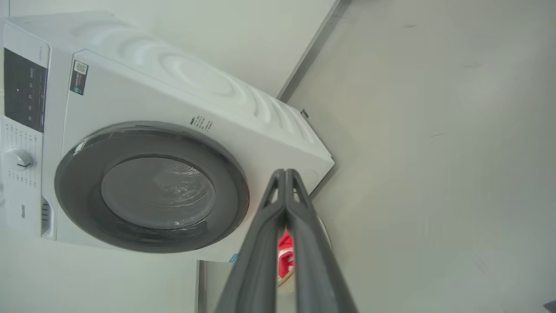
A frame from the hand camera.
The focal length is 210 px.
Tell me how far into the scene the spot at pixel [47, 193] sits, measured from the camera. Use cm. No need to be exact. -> 47
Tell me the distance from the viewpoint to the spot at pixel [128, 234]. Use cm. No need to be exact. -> 59
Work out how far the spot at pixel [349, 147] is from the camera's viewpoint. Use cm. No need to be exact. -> 66
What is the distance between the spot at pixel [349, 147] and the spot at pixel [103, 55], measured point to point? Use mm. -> 627
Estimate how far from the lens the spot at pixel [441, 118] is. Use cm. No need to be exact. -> 46
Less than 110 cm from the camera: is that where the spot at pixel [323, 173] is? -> yes
